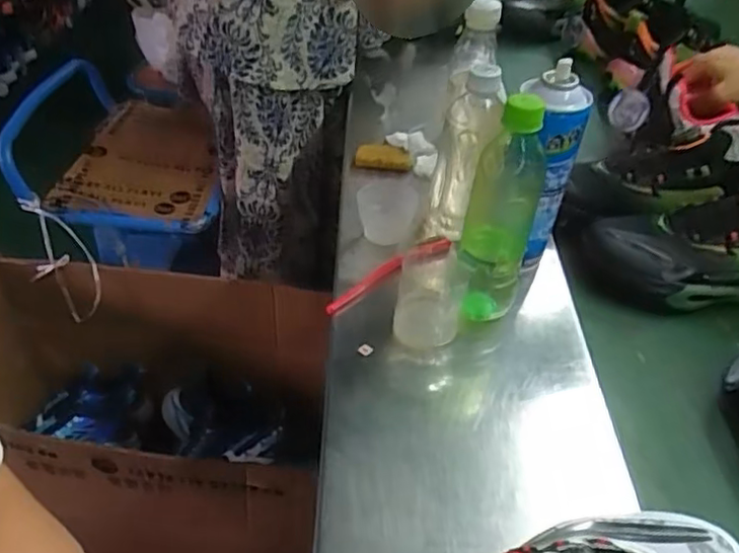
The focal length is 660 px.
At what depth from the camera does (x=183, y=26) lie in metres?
0.96

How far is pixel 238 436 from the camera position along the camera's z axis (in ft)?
3.52

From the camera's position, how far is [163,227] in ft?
3.31

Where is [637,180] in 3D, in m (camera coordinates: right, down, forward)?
(0.281, -0.101, 0.735)

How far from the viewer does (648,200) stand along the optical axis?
725 millimetres

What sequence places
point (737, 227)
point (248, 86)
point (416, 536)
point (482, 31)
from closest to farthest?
point (416, 536)
point (737, 227)
point (482, 31)
point (248, 86)

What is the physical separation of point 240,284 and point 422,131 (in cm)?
37.0

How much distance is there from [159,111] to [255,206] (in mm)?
370

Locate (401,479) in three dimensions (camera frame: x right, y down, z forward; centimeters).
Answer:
(2.4, 15.7, 50.5)

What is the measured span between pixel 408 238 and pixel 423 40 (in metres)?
0.56

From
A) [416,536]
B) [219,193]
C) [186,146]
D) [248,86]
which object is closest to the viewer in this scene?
[416,536]

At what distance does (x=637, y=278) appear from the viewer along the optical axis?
2.318ft

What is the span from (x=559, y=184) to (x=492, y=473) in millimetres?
280

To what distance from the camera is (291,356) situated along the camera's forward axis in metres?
1.12

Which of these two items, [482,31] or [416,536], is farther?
[482,31]

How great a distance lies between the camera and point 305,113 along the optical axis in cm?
103.2

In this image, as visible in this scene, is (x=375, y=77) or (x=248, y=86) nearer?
(x=248, y=86)

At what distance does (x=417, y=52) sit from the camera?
114.1cm

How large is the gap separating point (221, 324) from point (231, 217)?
8.89 inches

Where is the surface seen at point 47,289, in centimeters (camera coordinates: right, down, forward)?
(-54.2, 2.1, 105.1)

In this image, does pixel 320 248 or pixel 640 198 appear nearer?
pixel 640 198

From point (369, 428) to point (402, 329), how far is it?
112mm

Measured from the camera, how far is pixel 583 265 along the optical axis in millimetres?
724
